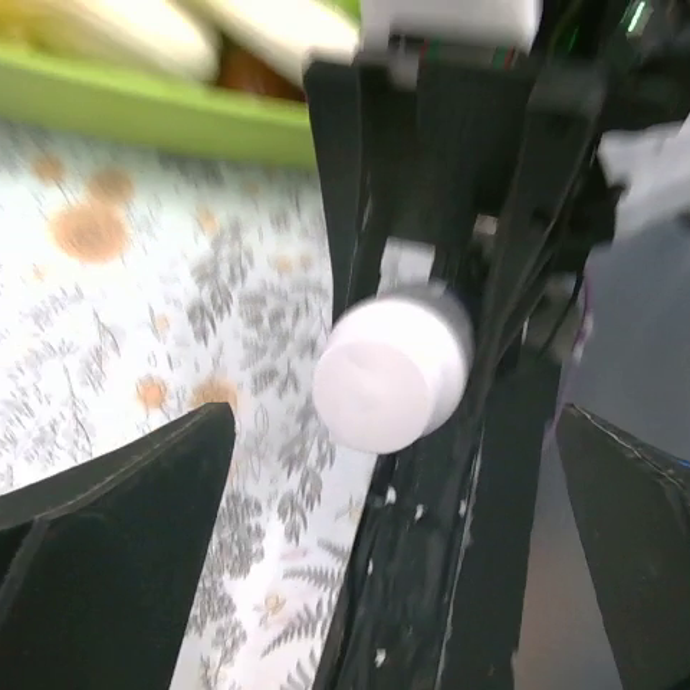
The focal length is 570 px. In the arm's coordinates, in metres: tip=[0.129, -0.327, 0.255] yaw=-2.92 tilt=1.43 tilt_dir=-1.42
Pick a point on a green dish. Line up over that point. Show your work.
Green dish: at (12, 82)
Going straight down, the gripper lands at: (352, 455)
Offset right in the image ~ -0.180 m
Offset up in the image ~ 0.240 m
Image right, in the arm's axes = (cos(yaw), sin(yaw)) = (cos(-2.92), sin(-2.92)) = (-0.976, -0.220)
Image up, in the arm's axes = (-sin(yaw), cos(yaw)) = (0.220, -0.976)
Move = offset right * image right + offset up * image up = -0.180 * (-0.976, -0.220) + 0.240 * (0.220, -0.976) = (0.228, -0.195) m
Target = tip + move = (0.129, -0.327) + (0.228, -0.195) = (0.357, -0.522) m
Length of the move = sqrt(0.228**2 + (-0.195)**2) = 0.300 m
Lined up already (within 0.02 m)? 0.300 >= 0.02, so no
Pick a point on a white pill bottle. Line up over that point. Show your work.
White pill bottle: at (394, 362)
Going straight down, the gripper lands at: (352, 455)
Offset right in the image ~ 0.003 m
Offset up in the image ~ 0.021 m
Image right, in the arm's axes = (cos(yaw), sin(yaw)) = (cos(-2.92), sin(-2.92)) = (-0.976, -0.220)
Image up, in the arm's axes = (-sin(yaw), cos(yaw)) = (0.220, -0.976)
Move = offset right * image right + offset up * image up = 0.003 * (-0.976, -0.220) + 0.021 * (0.220, -0.976) = (0.002, -0.021) m
Target = tip + move = (0.129, -0.327) + (0.002, -0.021) = (0.131, -0.348) m
Length of the move = sqrt(0.002**2 + (-0.021)**2) = 0.021 m
Lined up already (within 0.02 m)? 0.021 >= 0.02, so no
